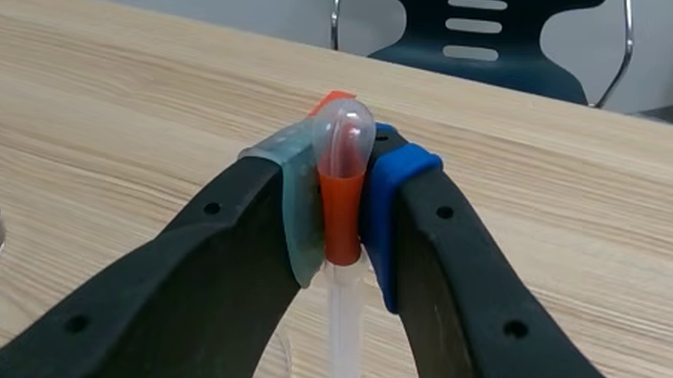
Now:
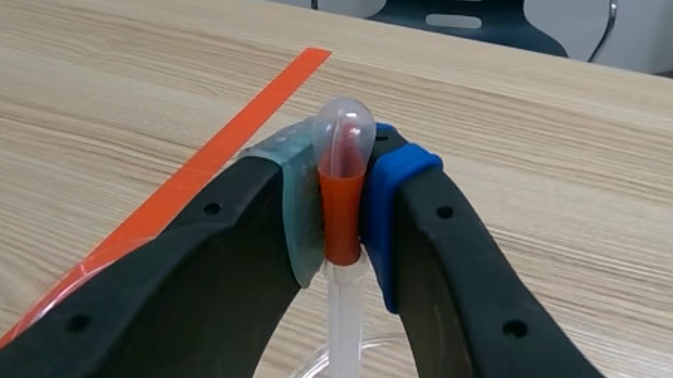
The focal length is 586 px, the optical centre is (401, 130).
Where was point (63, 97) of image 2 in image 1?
[98, 137]
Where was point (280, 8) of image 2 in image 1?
[306, 49]
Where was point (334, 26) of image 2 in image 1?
[357, 68]
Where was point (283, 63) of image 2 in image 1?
[309, 106]
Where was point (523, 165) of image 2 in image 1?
[543, 217]
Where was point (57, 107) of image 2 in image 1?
[93, 148]
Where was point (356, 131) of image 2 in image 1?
moved
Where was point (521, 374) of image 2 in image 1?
on the gripper
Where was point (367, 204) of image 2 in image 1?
on the gripper
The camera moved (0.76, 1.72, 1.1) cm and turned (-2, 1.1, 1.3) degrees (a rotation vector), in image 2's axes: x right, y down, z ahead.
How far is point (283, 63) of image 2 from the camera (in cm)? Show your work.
Match in image 1: (309, 106)
Lens distortion: small
Without the rotation = (309, 106) rotated by (2, -1.1, -1.3) degrees = (296, 88)
Parallax in y = 88 − 63 = 25 px
Pixels from centre = 88 − 130 = -42 px
Depth = (focal length × move down − pixels from centre × move ahead) / parallax = (586 × 1.72 − (-42) × 1.1) / 25 = (1007.92 − (-46.2)) / 25 = 1054.12 / 25 = 42.2 cm
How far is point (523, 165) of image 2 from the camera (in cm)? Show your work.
Match in image 1: (543, 217)
Lens distortion: small
Without the rotation = (543, 217) rotated by (2, -1.1, -1.3) degrees = (532, 193)
Parallax in y = 193 − 165 = 28 px
Pixels from centre = 193 − 130 = 63 px
Depth = (focal length × move down − pixels from centre × move ahead) / parallax = (586 × 1.72 − 63 × 1.1) / 28 = (1007.92 − 69.3) / 28 = 938.62 / 28 = 33.5 cm
